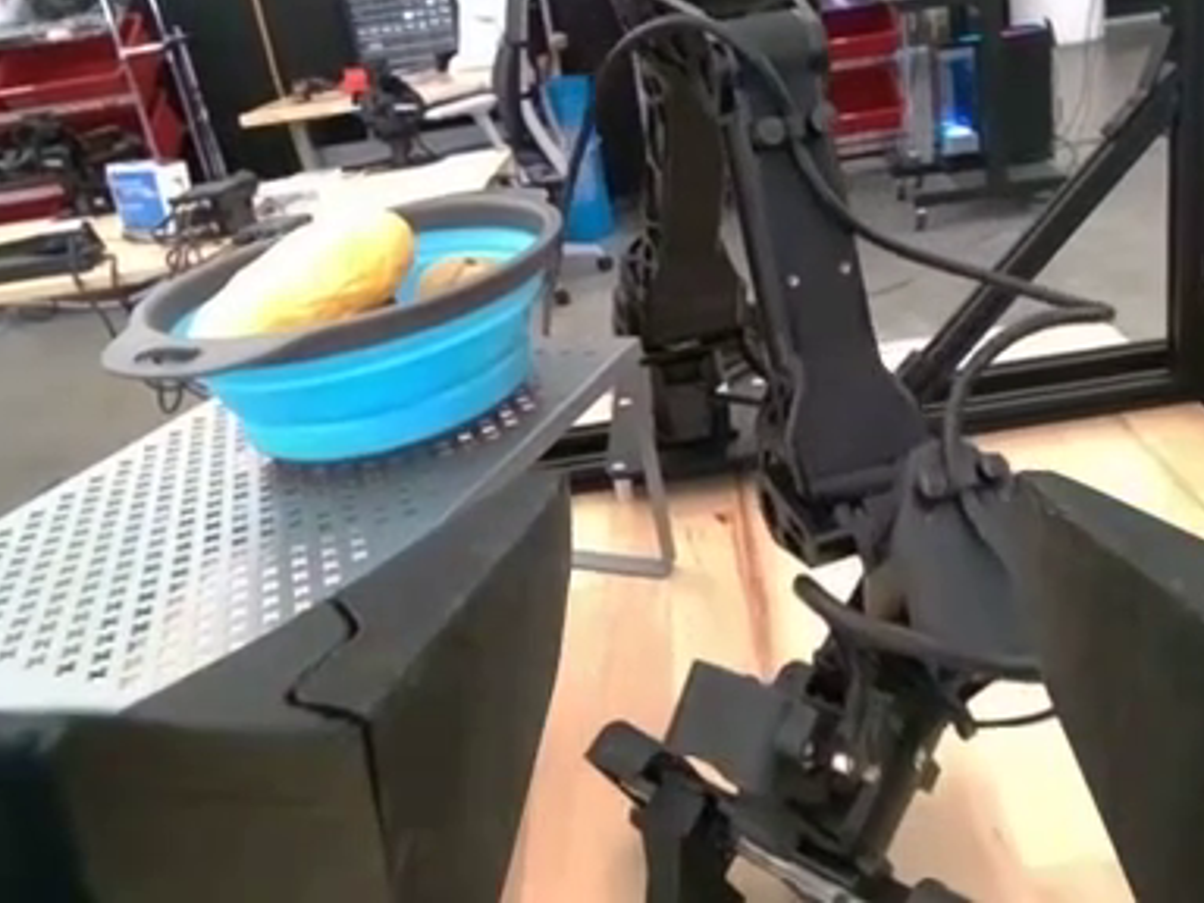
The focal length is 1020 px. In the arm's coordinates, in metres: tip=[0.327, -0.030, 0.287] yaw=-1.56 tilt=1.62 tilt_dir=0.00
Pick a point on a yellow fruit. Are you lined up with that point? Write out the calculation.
Yellow fruit: pixel (324, 271)
Spot straight below the gripper: below the image
Offset right in the image ≈ -0.187 m
Offset up in the image ≈ 0.349 m
Image right, in the arm's axes = (cos(yaw), sin(yaw)) = (cos(-1.56), sin(-1.56)) = (0.011, -1.000)
Image up, in the arm's axes = (-sin(yaw), cos(yaw)) = (1.000, 0.011)
Move = offset right × image right + offset up × image up = -0.187 × (0.011, -1.000) + 0.349 × (1.000, 0.011) = (0.347, 0.191) m
New position = tip + move = (0.327, -0.030) + (0.347, 0.191) = (0.674, 0.161) m
Distance to move = √(0.347² + 0.191²) = 0.396 m
Lined up (within 0.02 m)? 0.396 ≥ 0.02, so no
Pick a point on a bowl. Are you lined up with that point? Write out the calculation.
Bowl: pixel (368, 355)
Spot straight below the gripper: below the image
Offset right in the image ≈ -0.155 m
Offset up in the image ≈ 0.294 m
Image right, in the arm's axes = (cos(yaw), sin(yaw)) = (cos(-1.56), sin(-1.56)) = (0.011, -1.000)
Image up, in the arm's axes = (-sin(yaw), cos(yaw)) = (1.000, 0.011)
Move = offset right × image right + offset up × image up = -0.155 × (0.011, -1.000) + 0.294 × (1.000, 0.011) = (0.292, 0.158) m
New position = tip + move = (0.327, -0.030) + (0.292, 0.158) = (0.619, 0.128) m
Distance to move = √(0.292² + 0.158²) = 0.332 m
Lined up (within 0.02 m)? 0.332 ≥ 0.02, so no
